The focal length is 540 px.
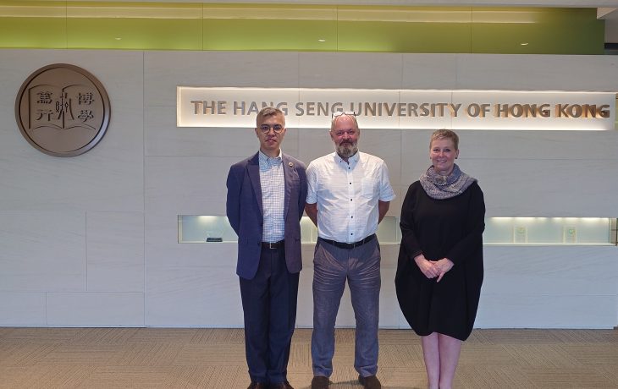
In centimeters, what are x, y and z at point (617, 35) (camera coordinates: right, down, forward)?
(323, -166, 568)

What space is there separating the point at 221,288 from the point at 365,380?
5.90 ft

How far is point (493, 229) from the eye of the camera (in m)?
5.01

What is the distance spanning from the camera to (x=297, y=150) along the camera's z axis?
486 centimetres

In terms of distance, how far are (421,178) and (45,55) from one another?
3.52m

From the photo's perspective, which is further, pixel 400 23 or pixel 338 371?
pixel 400 23

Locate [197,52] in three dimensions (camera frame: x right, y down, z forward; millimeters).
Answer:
(-986, -1263, 4809)

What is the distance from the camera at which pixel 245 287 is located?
3438 millimetres

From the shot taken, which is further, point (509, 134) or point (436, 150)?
point (509, 134)

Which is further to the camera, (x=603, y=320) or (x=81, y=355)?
(x=603, y=320)

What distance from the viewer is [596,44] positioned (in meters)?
5.06

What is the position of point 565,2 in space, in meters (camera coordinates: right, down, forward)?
(2.16, -1.62, 4.57)

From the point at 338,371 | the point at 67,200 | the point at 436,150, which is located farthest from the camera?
the point at 67,200

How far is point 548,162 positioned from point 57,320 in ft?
15.2

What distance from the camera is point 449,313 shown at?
10.5 feet

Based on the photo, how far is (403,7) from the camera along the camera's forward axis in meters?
5.00

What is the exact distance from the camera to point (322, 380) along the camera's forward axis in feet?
11.7

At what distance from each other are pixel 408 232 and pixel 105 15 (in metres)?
3.49

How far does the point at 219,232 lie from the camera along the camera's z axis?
16.3 feet

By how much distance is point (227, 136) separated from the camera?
4840 mm

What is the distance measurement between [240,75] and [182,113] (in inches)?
24.5

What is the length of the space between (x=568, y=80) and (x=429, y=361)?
301 centimetres

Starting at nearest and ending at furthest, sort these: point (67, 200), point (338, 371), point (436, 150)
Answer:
point (436, 150) → point (338, 371) → point (67, 200)
